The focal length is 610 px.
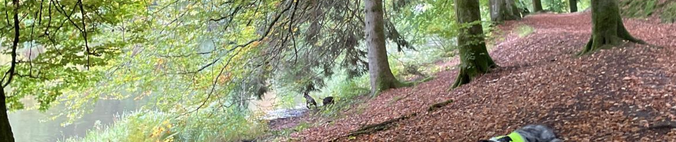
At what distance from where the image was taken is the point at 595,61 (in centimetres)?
912

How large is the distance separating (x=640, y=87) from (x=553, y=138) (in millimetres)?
3949

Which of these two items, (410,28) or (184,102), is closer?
(184,102)

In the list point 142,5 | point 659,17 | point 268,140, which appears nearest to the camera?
point 142,5

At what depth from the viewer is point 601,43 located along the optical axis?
10057mm

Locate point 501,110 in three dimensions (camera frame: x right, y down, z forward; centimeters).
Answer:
(208, 51, 776)

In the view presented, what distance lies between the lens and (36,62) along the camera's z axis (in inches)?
301

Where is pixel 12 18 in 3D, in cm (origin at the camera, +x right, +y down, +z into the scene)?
(-393, -63, 749)

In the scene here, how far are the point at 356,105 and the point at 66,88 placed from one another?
6.00m

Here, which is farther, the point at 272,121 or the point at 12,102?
the point at 272,121

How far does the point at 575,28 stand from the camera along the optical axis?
55.2 feet

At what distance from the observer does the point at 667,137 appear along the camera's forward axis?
5263mm

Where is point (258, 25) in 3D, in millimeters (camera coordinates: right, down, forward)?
(-1776, -1021, 13728)

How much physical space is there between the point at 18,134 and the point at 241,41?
45.9 feet

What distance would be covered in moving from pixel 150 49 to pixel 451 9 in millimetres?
8159

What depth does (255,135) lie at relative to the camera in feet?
43.7

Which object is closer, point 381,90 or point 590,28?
point 381,90

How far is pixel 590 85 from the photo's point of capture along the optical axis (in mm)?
7750

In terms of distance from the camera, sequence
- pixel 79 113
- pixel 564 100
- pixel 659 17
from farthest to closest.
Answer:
pixel 659 17
pixel 79 113
pixel 564 100

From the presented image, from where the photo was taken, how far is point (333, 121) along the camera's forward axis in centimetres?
1232

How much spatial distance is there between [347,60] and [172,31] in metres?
4.59

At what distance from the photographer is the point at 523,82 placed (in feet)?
31.2

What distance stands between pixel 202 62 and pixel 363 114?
13.3 ft
